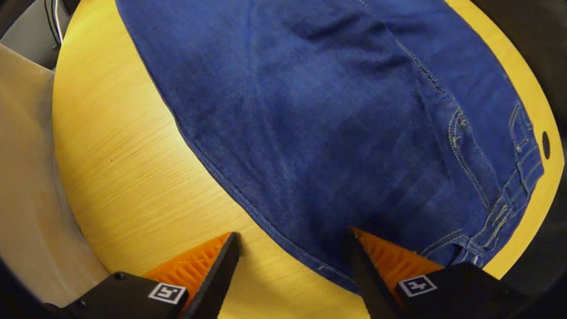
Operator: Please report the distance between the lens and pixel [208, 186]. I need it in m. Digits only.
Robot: 0.143
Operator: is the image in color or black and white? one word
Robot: Color
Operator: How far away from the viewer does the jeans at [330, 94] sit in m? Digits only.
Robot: 0.142
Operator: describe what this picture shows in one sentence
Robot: A gripper with orange-padded fingers and square black-and-white markers is over a blue denim garment lying on a yellow wooden table.
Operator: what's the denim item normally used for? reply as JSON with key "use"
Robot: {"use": "worn as clothing"}
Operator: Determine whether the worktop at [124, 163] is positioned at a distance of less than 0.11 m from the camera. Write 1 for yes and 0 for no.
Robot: 0
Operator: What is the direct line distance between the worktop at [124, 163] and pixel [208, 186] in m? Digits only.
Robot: 0.078
